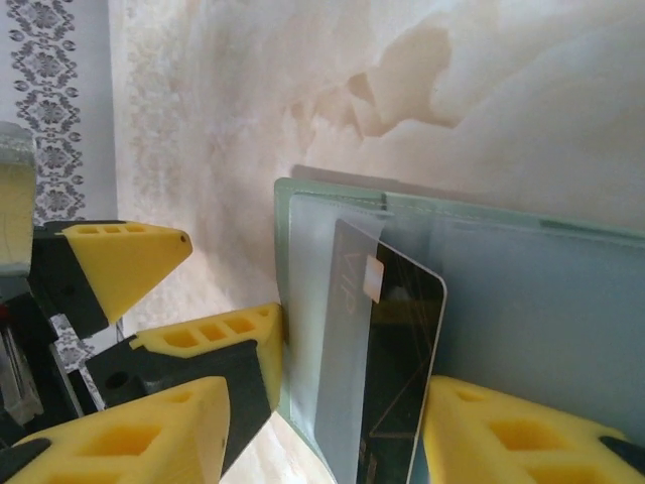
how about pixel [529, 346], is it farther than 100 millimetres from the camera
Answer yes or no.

No

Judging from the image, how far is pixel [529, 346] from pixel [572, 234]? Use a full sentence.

Pixel [529, 346] and pixel [572, 234] sit about 25 millimetres from each other.

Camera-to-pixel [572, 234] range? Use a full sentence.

The camera's distance to pixel [572, 234] comes out to 76 millimetres.

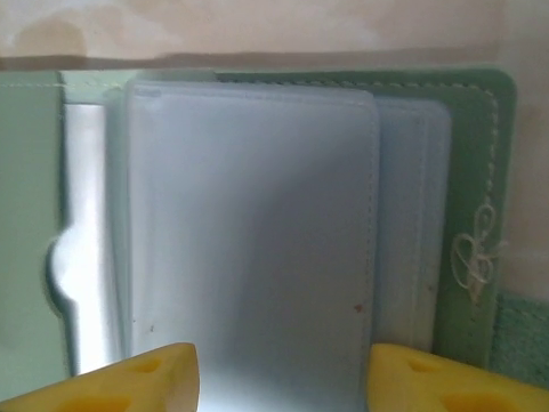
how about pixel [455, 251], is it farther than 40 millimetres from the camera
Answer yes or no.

Yes

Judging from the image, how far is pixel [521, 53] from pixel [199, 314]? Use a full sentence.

Pixel [521, 53] and pixel [199, 314] sit about 85 millimetres from each other.

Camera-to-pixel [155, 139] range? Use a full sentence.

The camera's distance to pixel [155, 139] comes out to 101 millimetres.

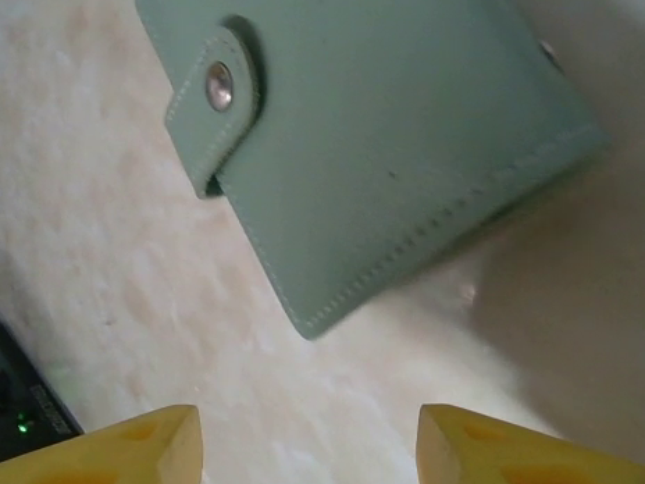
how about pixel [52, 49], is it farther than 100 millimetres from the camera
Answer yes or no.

Yes

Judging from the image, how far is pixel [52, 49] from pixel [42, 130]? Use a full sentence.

Pixel [52, 49] and pixel [42, 130] sit about 41 millimetres from each other.

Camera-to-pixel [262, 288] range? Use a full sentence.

The camera's distance to pixel [262, 288] comes out to 152 millimetres.

